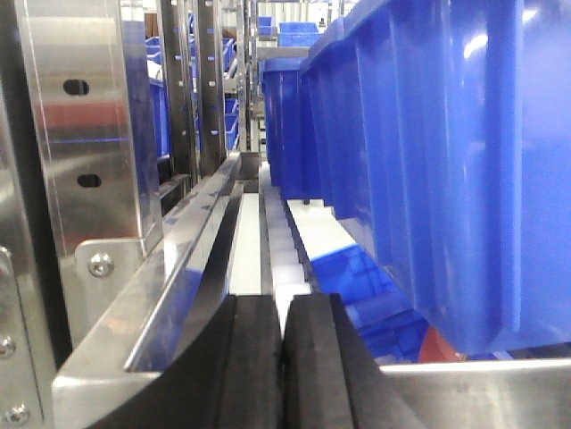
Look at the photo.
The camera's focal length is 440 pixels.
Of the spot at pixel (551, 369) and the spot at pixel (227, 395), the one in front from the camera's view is the spot at pixel (227, 395).
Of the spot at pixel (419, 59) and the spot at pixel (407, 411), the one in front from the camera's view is the spot at pixel (407, 411).
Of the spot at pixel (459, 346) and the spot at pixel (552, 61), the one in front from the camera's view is the spot at pixel (552, 61).
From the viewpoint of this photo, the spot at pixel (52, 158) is 24.8 centimetres away.
